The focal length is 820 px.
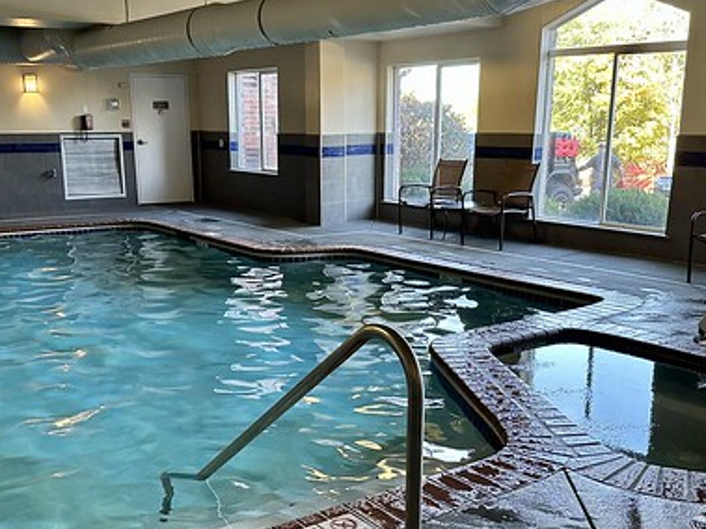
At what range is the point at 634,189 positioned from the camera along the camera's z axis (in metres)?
8.04

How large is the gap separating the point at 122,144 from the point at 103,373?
771 centimetres

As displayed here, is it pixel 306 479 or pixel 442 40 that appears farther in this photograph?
pixel 442 40

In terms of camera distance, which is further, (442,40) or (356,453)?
(442,40)

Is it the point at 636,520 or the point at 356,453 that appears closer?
the point at 636,520

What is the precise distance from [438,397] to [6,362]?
8.89ft

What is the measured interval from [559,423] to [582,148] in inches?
218

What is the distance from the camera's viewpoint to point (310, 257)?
8.12 meters

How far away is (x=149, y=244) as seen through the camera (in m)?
9.32

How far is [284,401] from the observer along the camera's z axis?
2.43 metres

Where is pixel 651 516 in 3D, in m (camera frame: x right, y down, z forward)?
(0.93, 0.79, 2.53)

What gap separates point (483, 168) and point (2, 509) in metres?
6.97

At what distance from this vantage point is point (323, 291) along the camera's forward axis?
6.83 metres

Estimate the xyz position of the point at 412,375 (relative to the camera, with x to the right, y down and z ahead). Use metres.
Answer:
(0.13, 0.24, 1.77)

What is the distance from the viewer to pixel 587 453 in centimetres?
305

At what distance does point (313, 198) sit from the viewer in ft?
33.7

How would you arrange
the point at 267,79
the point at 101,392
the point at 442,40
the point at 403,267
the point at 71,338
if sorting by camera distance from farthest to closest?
1. the point at 267,79
2. the point at 442,40
3. the point at 403,267
4. the point at 71,338
5. the point at 101,392

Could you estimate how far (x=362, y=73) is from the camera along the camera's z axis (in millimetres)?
10460

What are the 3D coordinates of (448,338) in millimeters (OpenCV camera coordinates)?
(555, 434, 4813)

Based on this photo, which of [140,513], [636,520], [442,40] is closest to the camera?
[636,520]

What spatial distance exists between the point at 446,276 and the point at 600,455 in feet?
13.8

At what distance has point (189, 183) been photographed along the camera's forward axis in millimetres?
12710

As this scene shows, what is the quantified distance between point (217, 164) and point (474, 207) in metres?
5.02
